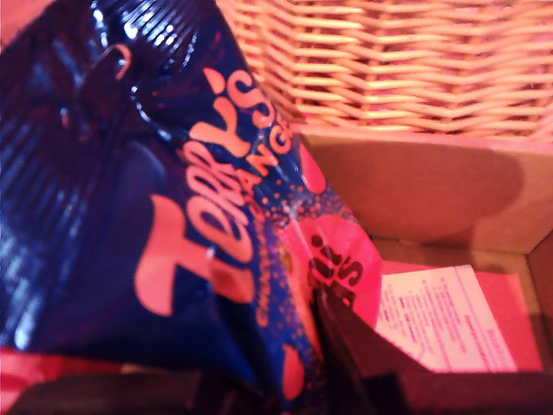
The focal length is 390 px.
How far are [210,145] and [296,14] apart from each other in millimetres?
81

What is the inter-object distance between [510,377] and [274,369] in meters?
0.04

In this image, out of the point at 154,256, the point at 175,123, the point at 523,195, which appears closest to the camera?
the point at 154,256

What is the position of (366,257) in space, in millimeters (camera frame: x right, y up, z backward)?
(28, -15, -130)

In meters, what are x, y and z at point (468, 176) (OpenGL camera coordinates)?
(0.073, 0.014, -0.154)

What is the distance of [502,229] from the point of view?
17.6 centimetres

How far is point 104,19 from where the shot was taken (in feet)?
0.31

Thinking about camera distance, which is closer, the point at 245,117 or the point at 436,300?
the point at 245,117

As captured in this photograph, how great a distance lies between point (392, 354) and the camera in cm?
8.6

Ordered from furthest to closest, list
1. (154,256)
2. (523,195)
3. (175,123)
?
(523,195)
(175,123)
(154,256)

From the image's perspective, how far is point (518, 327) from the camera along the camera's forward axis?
166 mm

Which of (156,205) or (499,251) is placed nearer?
(156,205)

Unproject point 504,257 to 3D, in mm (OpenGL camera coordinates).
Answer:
(105, -21, -186)

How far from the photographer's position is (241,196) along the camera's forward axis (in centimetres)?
9.6

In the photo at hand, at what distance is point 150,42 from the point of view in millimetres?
99

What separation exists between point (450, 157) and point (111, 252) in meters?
0.13

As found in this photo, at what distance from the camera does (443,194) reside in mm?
163

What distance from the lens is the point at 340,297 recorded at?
0.12 m

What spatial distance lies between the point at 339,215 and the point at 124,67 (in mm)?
75

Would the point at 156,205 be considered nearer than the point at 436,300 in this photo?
Yes

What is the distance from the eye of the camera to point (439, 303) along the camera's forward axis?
6.74 inches

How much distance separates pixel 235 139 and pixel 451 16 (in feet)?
0.28

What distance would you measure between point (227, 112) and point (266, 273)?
48 mm
